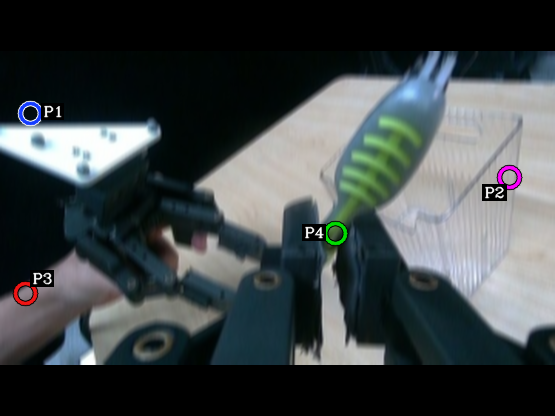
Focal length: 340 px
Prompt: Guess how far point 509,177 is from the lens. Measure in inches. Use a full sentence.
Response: Point 509,177 is at a depth of 8.3 inches.

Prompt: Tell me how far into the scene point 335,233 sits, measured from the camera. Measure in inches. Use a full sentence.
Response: Point 335,233 sits 3.7 inches from the camera.

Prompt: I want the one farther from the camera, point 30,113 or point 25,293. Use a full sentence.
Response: For point 30,113 versus point 25,293, the deeper object is point 30,113.

